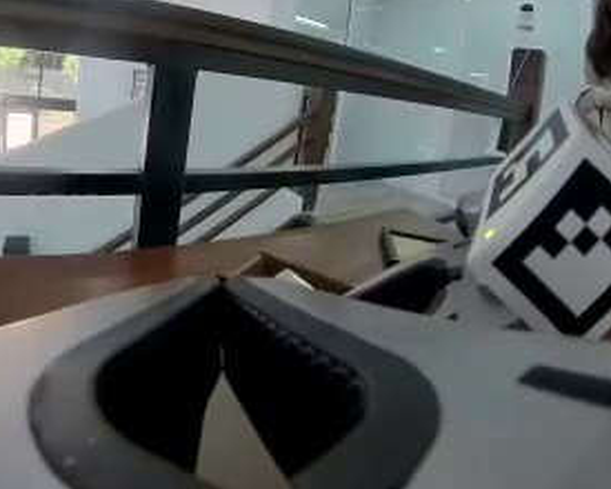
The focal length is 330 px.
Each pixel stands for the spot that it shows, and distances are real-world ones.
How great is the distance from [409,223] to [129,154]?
1.539 metres

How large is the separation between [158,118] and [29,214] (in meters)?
1.712

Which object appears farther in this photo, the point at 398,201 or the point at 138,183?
the point at 398,201

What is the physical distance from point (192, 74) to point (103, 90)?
6.915m

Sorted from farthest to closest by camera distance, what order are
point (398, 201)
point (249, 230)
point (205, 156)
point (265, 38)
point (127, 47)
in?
1. point (398, 201)
2. point (249, 230)
3. point (205, 156)
4. point (265, 38)
5. point (127, 47)

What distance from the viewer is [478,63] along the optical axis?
315.3 centimetres

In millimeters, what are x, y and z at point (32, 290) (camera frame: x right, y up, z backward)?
(-246, -63, -263)

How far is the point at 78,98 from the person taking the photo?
16.979ft

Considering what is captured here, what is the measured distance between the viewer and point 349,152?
4567 millimetres

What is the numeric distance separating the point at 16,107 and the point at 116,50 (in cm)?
729.1

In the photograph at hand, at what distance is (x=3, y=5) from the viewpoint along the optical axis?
0.179m

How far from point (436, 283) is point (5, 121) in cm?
767.7

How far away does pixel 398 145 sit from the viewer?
13.286 feet

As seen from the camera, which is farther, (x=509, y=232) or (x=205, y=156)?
(x=205, y=156)

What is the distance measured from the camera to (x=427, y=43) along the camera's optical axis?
3465mm

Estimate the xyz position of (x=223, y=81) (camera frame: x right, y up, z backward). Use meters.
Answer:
(-0.499, 1.025, -1.920)

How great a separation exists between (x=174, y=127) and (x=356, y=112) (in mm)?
4332

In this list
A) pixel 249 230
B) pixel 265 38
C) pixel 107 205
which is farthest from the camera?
pixel 249 230

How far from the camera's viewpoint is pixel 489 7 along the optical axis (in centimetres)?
283.4

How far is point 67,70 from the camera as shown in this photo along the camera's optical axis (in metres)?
4.904

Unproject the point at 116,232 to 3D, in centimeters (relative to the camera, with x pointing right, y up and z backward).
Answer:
(-110.4, 1.4, -183.9)

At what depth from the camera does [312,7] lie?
334.7 centimetres
